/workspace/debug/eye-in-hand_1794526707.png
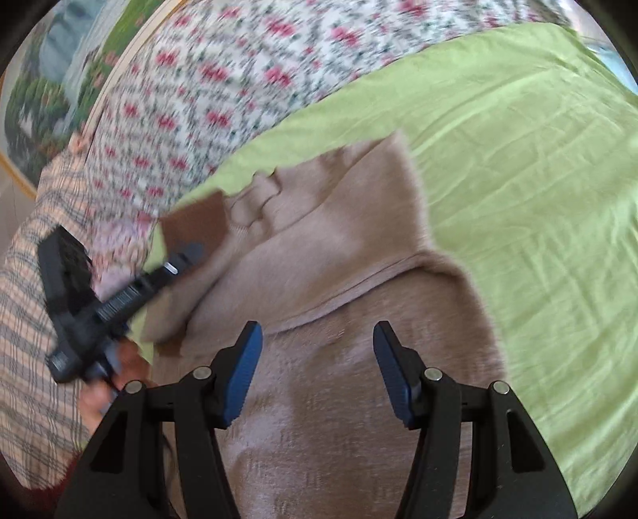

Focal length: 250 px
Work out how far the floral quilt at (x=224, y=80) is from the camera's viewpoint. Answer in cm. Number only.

33.0

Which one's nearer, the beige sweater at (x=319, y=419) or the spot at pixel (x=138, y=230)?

beige sweater at (x=319, y=419)

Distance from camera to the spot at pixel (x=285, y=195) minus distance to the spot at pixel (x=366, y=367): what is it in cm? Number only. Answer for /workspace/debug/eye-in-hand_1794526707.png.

16.4

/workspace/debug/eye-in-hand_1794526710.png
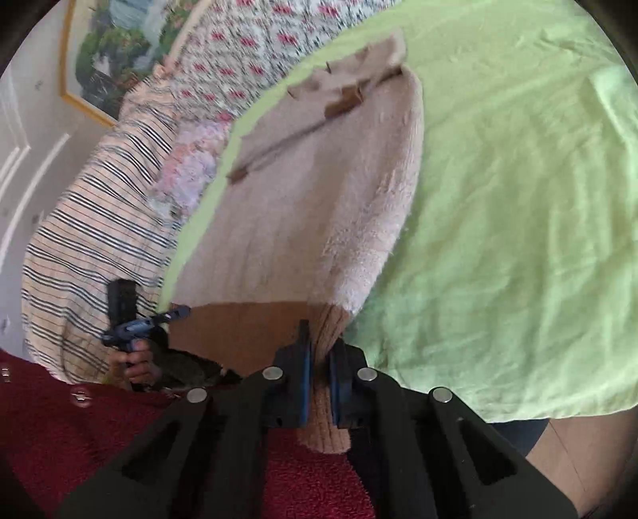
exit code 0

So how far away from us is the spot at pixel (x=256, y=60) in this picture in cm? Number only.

51.0

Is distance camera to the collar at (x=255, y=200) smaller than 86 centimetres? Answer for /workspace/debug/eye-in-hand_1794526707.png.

Yep.

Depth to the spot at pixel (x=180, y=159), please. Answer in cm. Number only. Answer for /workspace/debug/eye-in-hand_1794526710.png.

72.3

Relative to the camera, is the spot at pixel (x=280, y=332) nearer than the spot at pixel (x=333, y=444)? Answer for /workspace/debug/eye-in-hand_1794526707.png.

Nope.

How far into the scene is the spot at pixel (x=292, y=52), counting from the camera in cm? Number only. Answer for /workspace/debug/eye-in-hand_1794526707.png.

30.3

